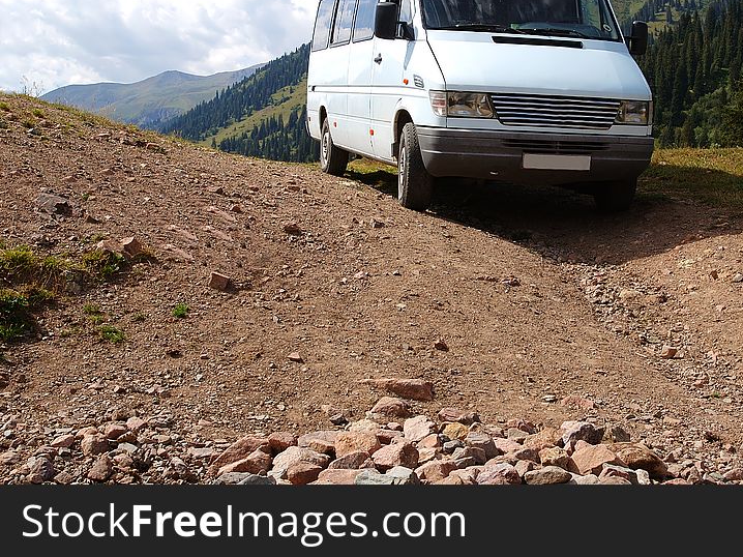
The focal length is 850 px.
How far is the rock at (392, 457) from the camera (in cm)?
405.5
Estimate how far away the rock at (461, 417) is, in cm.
488.1
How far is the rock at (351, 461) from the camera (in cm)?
403.1
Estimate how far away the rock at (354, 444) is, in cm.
424.6
